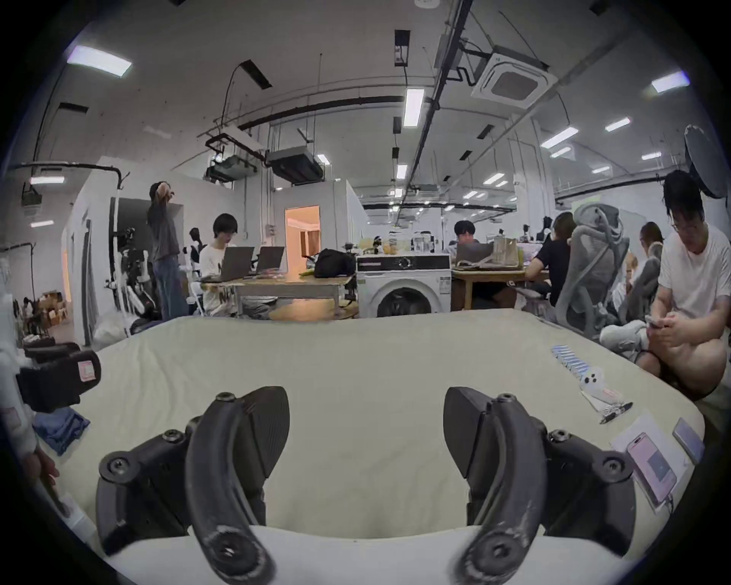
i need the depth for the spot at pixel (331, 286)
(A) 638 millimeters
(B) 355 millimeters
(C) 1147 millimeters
(C)
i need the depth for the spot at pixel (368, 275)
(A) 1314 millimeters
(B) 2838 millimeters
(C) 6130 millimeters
(A)
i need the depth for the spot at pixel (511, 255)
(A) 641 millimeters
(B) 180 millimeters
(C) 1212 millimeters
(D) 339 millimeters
(C)
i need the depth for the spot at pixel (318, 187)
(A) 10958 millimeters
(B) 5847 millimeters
(B)
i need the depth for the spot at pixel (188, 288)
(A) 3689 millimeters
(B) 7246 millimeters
(A)
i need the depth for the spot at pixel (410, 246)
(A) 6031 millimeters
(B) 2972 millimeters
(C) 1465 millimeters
(C)
